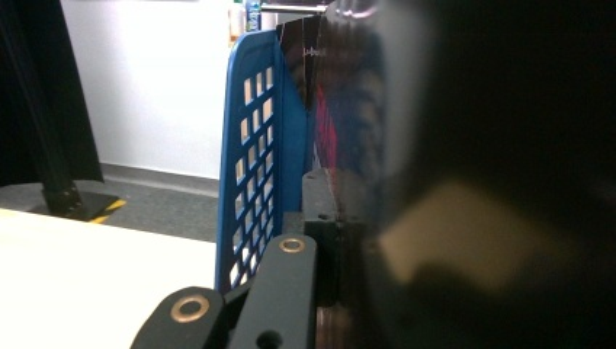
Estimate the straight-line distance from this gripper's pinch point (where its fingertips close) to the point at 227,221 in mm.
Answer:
55

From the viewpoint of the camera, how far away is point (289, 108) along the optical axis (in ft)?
0.681

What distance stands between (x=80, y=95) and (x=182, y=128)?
0.413 m

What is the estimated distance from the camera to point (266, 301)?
0.061 metres

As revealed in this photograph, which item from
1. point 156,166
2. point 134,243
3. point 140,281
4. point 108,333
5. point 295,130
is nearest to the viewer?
point 295,130

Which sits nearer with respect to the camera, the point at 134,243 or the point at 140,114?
the point at 134,243

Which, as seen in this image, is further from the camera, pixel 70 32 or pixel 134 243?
pixel 70 32

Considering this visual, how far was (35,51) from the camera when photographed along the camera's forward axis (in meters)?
1.159

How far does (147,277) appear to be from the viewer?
36.7 cm

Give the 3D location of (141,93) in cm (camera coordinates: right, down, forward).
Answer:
(-76.3, -37.2, 144.9)

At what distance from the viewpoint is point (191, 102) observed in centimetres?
143.5

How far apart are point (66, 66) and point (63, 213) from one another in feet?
2.171

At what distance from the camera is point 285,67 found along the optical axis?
7.75 inches

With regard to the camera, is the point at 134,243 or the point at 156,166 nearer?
the point at 134,243

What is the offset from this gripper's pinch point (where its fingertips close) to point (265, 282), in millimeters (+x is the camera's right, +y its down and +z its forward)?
(-18, 16, -46)

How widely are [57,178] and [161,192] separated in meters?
0.438

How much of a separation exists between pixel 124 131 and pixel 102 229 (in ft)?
4.334

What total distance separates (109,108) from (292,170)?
162.3 centimetres

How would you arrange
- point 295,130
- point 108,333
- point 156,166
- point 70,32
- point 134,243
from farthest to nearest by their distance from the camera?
point 156,166 > point 70,32 > point 134,243 > point 108,333 > point 295,130

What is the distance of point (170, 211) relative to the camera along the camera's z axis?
1.496 meters

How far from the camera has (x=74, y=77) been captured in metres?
1.207

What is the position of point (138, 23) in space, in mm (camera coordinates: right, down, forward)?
(-698, -624, 1300)

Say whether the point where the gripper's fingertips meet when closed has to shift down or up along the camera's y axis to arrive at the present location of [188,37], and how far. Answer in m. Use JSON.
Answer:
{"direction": "up", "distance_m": 0.574}

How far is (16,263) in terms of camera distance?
375 mm

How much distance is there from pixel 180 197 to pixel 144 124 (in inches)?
15.56

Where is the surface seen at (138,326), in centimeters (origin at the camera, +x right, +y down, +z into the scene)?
(-16.7, 15.1, 31.0)

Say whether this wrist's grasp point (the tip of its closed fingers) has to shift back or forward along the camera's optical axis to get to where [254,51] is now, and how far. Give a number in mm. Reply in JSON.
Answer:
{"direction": "forward", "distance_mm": 44}
